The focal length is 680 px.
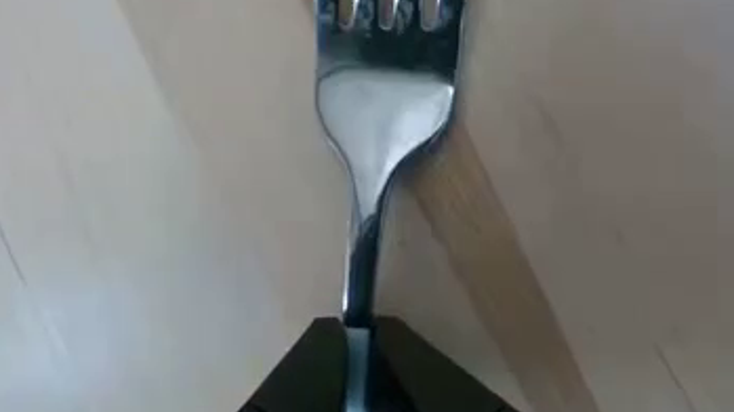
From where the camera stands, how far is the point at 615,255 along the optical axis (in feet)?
0.226

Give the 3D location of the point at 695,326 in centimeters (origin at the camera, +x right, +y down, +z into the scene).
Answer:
(3.1, 1.2, 6.8)

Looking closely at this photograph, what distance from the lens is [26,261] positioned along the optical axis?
89mm

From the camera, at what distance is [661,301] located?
0.224 ft

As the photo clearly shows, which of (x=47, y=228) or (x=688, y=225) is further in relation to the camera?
(x=47, y=228)

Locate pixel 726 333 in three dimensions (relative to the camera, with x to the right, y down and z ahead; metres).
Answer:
(0.033, 0.012, 0.067)

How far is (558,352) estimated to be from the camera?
7.2 centimetres

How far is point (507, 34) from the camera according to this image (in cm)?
6.9

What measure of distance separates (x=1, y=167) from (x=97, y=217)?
0.054ft

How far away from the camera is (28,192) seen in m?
0.087

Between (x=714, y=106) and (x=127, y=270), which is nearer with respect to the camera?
(x=714, y=106)

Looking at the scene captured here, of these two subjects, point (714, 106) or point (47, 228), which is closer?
point (714, 106)

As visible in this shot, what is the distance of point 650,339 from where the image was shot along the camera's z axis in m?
0.069

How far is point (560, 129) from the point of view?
69 mm

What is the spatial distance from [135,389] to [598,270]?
6.0cm

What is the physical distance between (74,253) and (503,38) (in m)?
0.059

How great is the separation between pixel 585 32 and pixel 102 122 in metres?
0.056

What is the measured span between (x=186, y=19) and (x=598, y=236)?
0.165ft

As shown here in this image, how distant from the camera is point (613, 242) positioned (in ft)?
0.226

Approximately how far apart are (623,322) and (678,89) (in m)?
0.022

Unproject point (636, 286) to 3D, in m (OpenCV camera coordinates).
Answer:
(0.026, 0.008, 0.069)
